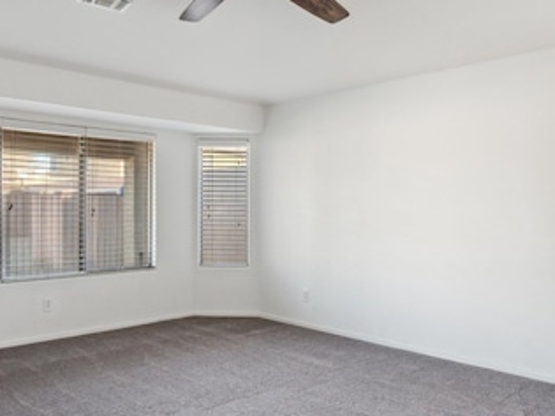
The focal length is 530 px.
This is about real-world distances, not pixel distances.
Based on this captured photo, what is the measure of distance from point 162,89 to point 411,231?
2.76m

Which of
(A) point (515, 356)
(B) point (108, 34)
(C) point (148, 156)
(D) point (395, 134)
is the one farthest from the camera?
(C) point (148, 156)

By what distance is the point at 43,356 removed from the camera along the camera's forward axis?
4432 millimetres

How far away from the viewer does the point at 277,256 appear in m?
6.11

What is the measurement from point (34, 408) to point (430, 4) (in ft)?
11.6

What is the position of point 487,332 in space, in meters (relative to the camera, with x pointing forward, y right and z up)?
(4.43, 1.71, -1.03)

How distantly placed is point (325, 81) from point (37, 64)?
2.56 metres

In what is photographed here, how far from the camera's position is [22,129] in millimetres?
4852

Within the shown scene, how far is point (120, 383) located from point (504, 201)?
131 inches

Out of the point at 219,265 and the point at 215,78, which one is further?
the point at 219,265

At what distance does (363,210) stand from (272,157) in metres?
1.41

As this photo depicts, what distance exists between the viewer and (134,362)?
4371mm

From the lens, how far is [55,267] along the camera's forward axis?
5166 mm

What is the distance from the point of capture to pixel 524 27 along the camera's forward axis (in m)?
3.65

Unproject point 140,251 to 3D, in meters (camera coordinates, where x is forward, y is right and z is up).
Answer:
(5.92, -1.58, -0.50)

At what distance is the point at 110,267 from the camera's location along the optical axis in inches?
222

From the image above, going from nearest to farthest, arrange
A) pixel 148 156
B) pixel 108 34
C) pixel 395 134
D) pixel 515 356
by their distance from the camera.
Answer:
pixel 108 34 → pixel 515 356 → pixel 395 134 → pixel 148 156

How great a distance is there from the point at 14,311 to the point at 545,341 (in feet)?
14.9

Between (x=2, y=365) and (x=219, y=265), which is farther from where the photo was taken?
(x=219, y=265)

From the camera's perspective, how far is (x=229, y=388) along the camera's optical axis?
379 cm

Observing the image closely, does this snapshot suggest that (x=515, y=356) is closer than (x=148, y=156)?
Yes

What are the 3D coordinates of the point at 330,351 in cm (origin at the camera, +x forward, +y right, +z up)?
(482, 47, -131)

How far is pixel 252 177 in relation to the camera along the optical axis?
632cm
